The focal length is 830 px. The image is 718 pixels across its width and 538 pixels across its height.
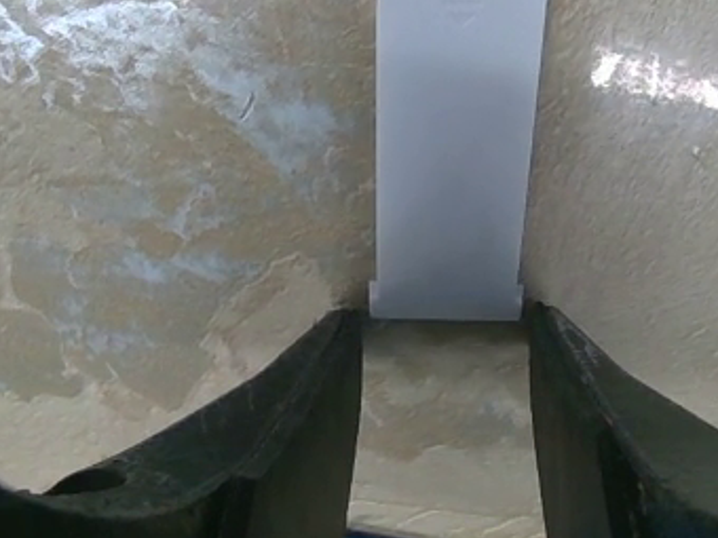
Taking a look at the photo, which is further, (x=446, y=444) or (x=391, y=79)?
(x=446, y=444)

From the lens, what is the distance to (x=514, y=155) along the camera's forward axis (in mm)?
127

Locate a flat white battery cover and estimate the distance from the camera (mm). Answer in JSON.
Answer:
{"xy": [461, 144], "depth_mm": 127}

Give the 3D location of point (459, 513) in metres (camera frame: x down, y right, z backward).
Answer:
(0.053, 0.022, -0.181)

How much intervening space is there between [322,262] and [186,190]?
0.025m

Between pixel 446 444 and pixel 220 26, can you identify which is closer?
pixel 220 26

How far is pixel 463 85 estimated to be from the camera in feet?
0.399

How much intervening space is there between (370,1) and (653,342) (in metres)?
0.081

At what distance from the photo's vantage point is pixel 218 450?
0.086 m

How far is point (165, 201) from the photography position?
0.460ft

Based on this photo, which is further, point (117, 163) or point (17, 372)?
point (17, 372)

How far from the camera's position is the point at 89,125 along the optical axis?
133mm

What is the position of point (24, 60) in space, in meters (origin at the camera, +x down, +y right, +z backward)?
(-0.031, -0.050, -0.128)

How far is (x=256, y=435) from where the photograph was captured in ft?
0.296

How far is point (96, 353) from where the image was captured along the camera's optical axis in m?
0.161

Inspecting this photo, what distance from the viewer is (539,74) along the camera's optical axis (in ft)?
0.401

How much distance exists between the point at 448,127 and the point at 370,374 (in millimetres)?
55

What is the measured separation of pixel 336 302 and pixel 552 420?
1.95 inches
